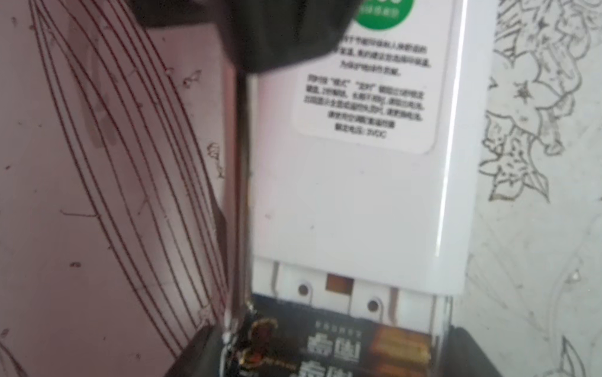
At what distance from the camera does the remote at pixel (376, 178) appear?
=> It's about 8.6 cm away.
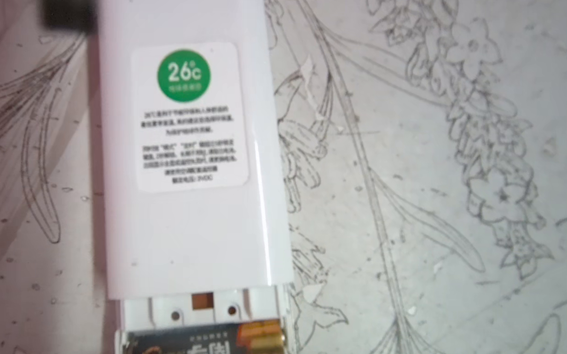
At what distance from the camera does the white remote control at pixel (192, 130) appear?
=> It's about 8.9 cm away.
